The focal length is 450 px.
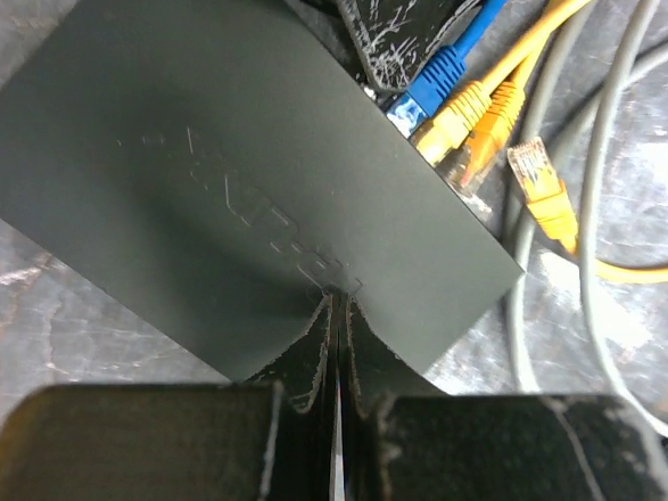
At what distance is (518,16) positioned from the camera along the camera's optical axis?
0.534 ft

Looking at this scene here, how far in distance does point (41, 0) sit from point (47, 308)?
10.0 cm

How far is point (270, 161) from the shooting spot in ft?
0.447

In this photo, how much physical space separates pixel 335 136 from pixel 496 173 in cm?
7.7

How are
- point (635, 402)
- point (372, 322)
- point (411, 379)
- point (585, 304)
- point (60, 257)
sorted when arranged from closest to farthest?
point (411, 379), point (60, 257), point (372, 322), point (585, 304), point (635, 402)

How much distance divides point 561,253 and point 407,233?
3.45 inches

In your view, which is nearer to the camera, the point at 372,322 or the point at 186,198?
the point at 186,198

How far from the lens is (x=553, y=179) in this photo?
0.498 ft

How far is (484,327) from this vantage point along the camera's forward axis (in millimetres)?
197

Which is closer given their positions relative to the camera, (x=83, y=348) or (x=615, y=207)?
(x=83, y=348)

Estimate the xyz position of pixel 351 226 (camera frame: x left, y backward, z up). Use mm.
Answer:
(-6, -146, 8)

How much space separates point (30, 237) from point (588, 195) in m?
0.186

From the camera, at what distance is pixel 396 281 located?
155mm

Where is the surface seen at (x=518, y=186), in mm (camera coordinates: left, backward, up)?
(-73, -174, 25)

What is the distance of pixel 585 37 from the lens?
170mm

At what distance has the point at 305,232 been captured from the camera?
0.144 meters

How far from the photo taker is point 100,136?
125mm

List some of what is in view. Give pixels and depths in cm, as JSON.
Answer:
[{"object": "blue plug", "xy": [435, 79], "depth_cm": 14.7}]
